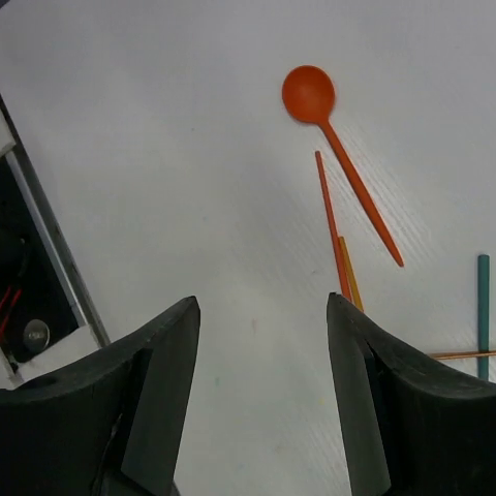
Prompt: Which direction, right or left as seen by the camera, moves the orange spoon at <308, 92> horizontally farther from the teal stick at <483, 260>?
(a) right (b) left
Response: b

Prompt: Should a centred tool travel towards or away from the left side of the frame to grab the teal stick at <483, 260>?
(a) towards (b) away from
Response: b

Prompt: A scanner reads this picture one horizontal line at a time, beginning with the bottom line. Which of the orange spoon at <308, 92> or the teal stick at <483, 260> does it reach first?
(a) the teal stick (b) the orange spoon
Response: a

